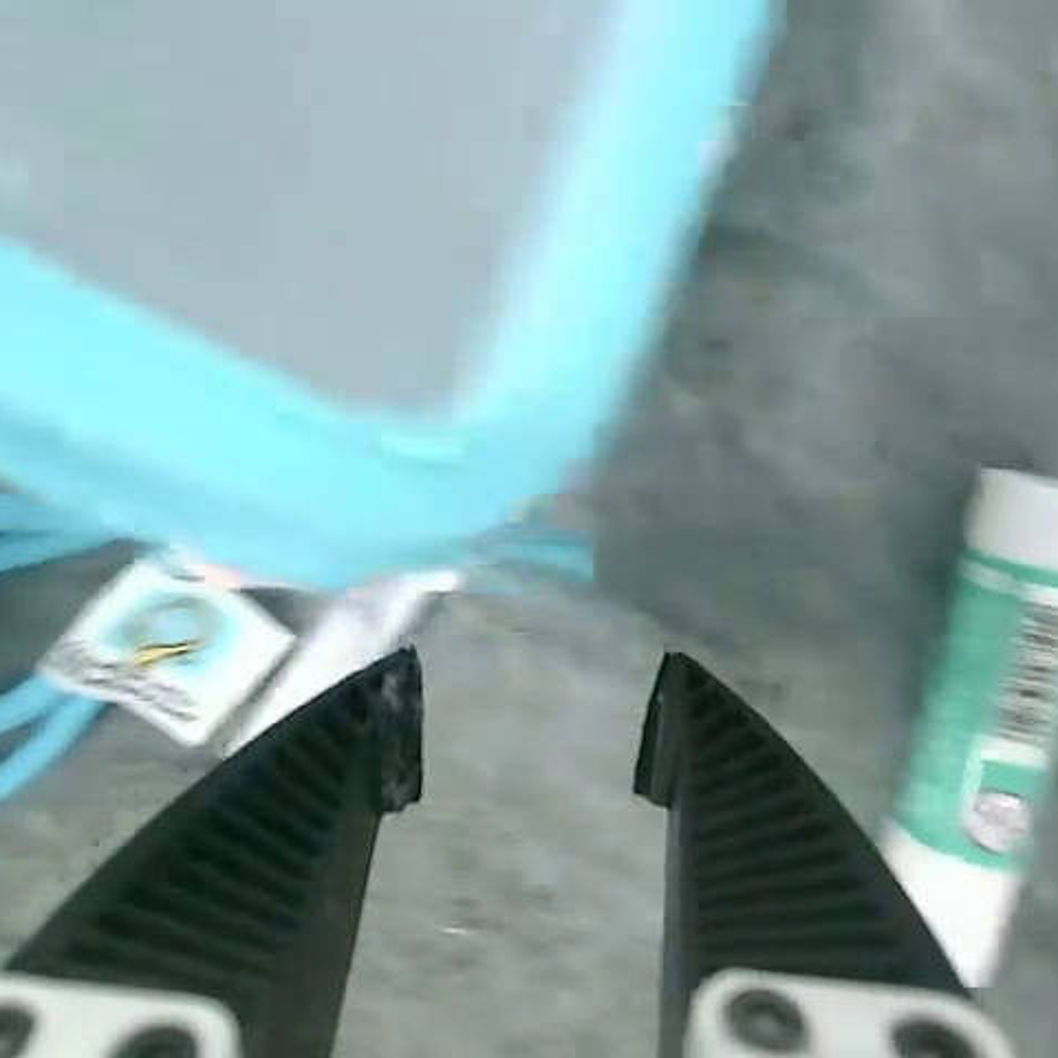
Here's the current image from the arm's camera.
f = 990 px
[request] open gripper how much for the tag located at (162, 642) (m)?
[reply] 0.029 meters.
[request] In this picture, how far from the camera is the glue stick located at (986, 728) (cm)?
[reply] 15.0 centimeters.
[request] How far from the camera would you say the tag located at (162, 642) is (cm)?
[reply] 15.8 centimeters.
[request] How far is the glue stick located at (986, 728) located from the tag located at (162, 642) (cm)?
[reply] 12.8 centimeters.
